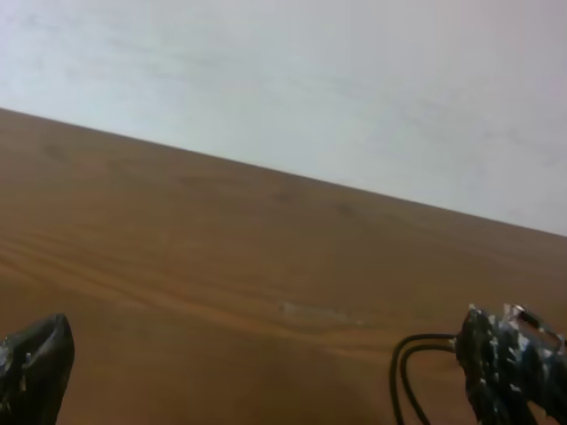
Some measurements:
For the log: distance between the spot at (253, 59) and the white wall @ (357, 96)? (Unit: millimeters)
159 mm
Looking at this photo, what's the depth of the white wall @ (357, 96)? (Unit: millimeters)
565 mm
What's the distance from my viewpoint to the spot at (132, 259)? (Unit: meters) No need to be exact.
0.36 m
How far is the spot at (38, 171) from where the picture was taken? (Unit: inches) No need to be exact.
18 in
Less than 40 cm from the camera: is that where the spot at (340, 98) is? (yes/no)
No
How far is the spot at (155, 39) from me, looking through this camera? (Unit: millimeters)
536 mm
